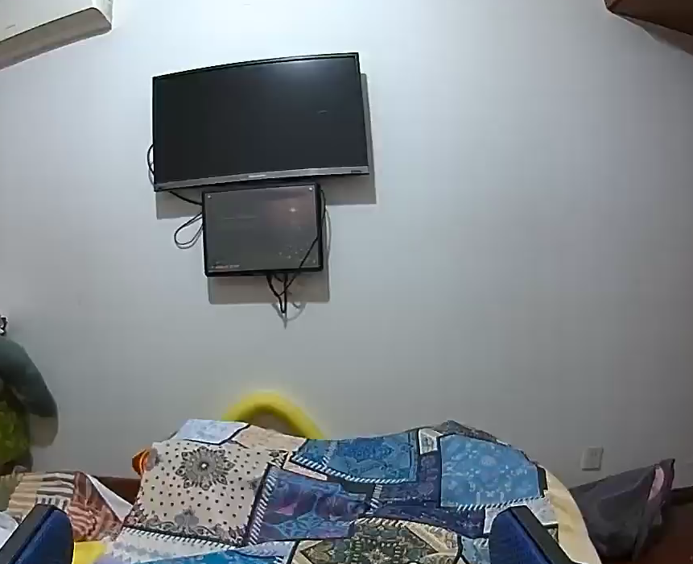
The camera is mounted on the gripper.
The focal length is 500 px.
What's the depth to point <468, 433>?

about 1017 mm

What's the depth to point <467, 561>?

about 575 mm

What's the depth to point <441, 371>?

about 1682 mm

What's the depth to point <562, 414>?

about 1682 mm

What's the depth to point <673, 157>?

about 1658 mm

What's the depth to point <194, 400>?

about 1698 mm

